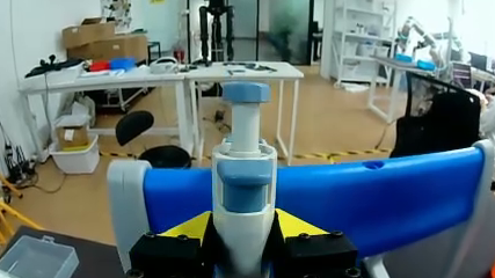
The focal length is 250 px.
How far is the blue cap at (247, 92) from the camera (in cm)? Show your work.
Actual span ≈ 1.8 cm
Edge pixels: (223, 92), (269, 92)
Span in pixels = 269 - 223 = 46 px
Distance = focal length × actual span / span in pixels = 250 × 1.8 / 46 = 9.8 cm
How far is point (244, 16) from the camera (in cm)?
525.2
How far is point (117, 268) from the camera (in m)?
0.308
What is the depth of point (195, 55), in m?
5.541
